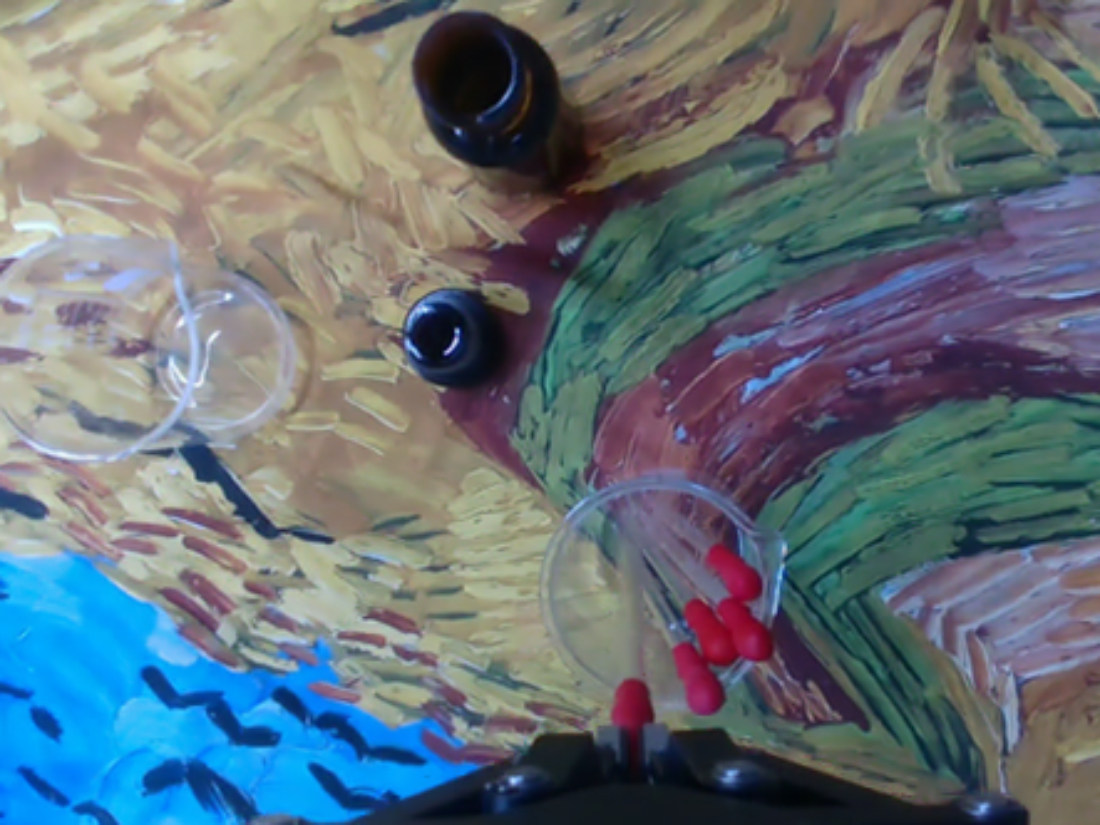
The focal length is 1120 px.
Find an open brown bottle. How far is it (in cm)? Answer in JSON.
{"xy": [485, 90], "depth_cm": 42.0}
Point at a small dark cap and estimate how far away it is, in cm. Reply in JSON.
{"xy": [450, 336], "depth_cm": 49.5}
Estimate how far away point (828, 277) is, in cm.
50.0
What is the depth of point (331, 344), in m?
0.518
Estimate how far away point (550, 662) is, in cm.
51.6
